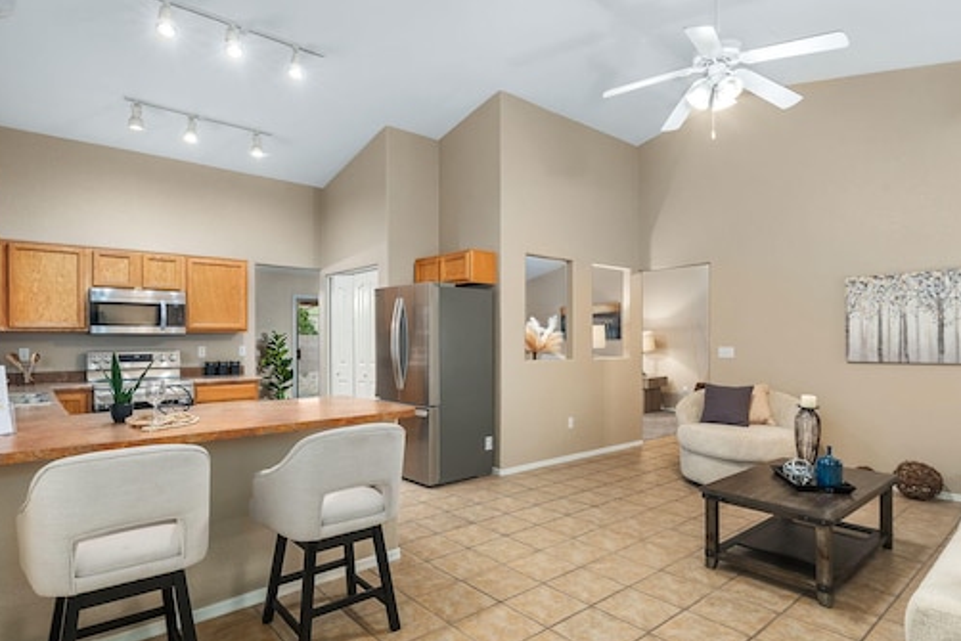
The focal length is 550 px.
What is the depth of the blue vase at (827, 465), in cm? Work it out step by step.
Opposite edges: (828, 445), (830, 490)
Physical span ≈ 24.8 cm
Span in pixels = √((830 − 828)² + (490 − 445)²) = 45 px
Depth = focal length × physical span / span in pixels = 550 × 24.8 / 45 = 303.1 cm
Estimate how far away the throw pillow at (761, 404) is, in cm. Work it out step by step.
Opposite edges: (761, 384), (762, 425)
Physical span ≈ 38.1 cm
Span in pixels = √((762 − 761)² + (425 − 384)²) = 41 px
Depth = focal length × physical span / span in pixels = 550 × 38.1 / 41 = 511.1 cm
